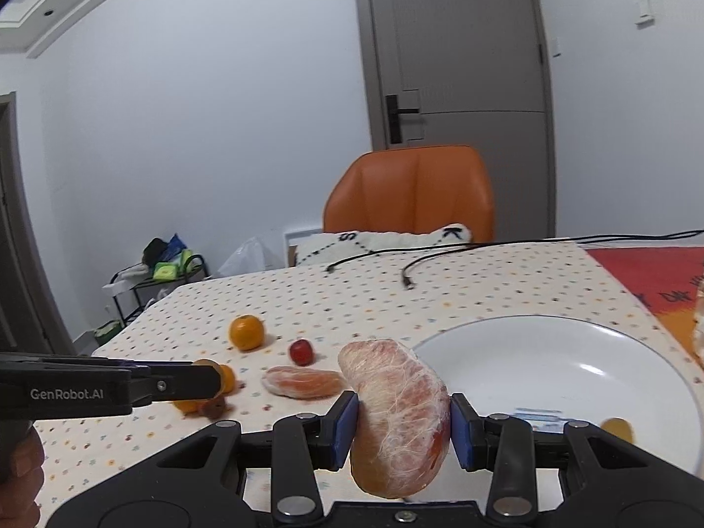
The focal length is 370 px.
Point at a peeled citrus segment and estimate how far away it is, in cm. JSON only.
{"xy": [300, 383], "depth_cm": 28.3}
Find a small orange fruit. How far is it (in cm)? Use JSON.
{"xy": [247, 331], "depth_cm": 35.8}
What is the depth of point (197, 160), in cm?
159.5
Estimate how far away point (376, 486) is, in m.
0.115
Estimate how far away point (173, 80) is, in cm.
138.0
